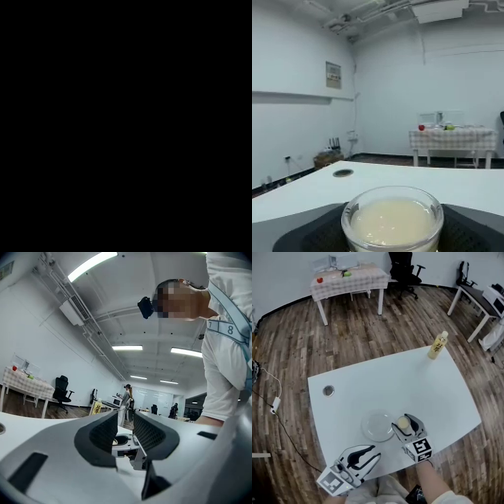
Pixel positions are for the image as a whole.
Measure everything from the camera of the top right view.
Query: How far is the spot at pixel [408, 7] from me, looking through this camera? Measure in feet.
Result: The camera depth at the spot at pixel [408, 7] is 7.6 feet.
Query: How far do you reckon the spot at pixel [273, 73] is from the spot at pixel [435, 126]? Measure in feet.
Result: The real-world distance between the spot at pixel [273, 73] and the spot at pixel [435, 126] is approximately 8.7 feet.
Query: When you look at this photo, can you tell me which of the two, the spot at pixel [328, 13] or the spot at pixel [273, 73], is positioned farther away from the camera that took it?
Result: Of the spot at pixel [328, 13] and the spot at pixel [273, 73], the one farther from the camera is the spot at pixel [328, 13].
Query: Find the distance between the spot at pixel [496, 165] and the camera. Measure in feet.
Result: The distance between the camera and the spot at pixel [496, 165] comes out to 6.6 feet.
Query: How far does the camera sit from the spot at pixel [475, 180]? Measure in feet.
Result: From the viewpoint of this photo, the spot at pixel [475, 180] is 1.0 feet away.
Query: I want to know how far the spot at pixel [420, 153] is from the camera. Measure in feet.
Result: Measured from the camera, the spot at pixel [420, 153] is 9.6 feet away.
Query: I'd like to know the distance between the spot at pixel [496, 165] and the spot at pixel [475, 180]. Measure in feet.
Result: The spot at pixel [475, 180] lies at a distance from the spot at pixel [496, 165] of about 8.5 feet.
